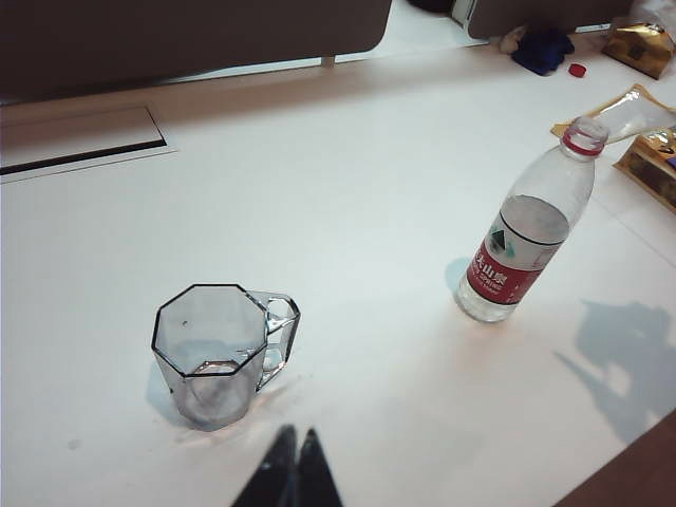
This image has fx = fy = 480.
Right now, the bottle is 0.371 m from the gripper tips.
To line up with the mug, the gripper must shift left.
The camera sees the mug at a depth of 0.424 m.
